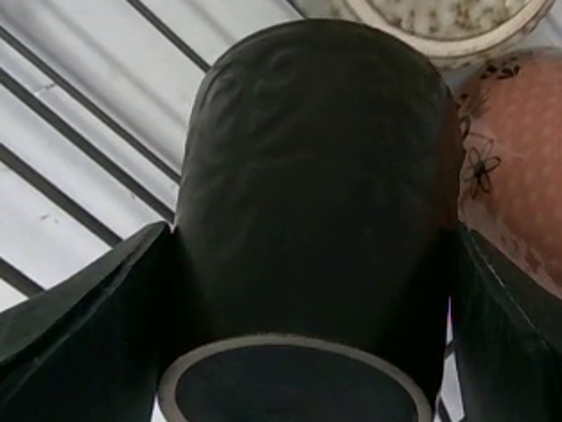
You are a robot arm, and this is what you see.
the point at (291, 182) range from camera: 13.1 centimetres
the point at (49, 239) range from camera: 24.3 centimetres
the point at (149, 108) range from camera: 22.7 centimetres
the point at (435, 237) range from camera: 13.6 centimetres
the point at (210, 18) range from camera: 21.7 centimetres
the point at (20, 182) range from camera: 23.5 centimetres
